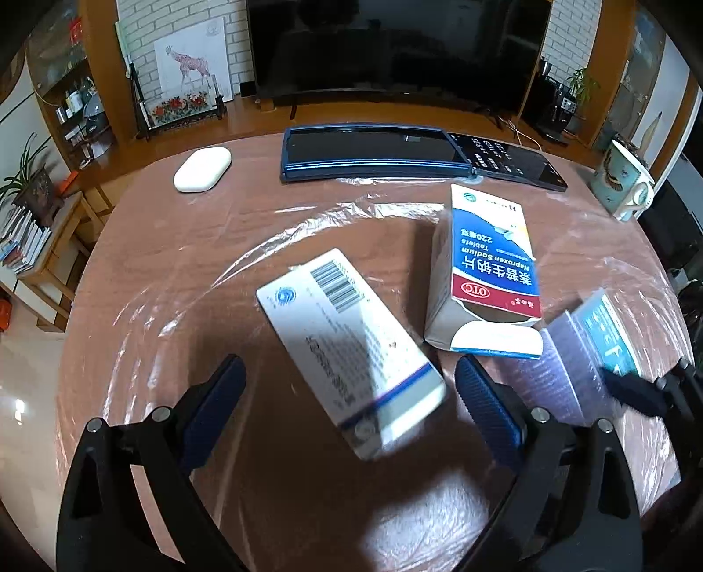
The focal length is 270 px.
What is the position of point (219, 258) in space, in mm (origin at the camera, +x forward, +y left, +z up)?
(159, 83, 19)

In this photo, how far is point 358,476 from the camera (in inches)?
3.97

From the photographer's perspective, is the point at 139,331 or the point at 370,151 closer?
the point at 139,331

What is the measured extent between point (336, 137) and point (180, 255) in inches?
6.07

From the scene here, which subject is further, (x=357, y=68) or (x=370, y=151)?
(x=357, y=68)

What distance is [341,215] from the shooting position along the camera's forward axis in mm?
178

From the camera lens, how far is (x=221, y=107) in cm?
89.4

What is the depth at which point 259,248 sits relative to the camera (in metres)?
0.163

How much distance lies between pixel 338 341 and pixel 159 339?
0.358 feet

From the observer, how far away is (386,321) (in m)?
0.122

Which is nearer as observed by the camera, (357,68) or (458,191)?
(458,191)

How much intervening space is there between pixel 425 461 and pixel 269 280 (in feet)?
0.417

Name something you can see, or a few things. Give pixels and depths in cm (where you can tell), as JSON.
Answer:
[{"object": "flat white medicine box", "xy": [347, 348], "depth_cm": 11.5}, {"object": "black remote", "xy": [514, 163], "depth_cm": 22.1}, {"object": "white case", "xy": [202, 170], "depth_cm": 18.8}, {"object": "dark blue keyboard case", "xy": [374, 150], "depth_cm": 19.6}, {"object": "teal mug", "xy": [624, 181]}, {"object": "round brown table", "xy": [176, 264], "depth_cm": 15.6}]

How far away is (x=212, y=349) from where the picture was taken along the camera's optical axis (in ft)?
0.424

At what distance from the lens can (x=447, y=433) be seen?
0.364ft

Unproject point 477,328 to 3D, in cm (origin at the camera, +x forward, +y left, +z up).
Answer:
(9.5, -4.9, -1.6)

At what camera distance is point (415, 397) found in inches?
4.15

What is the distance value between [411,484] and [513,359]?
0.274 feet
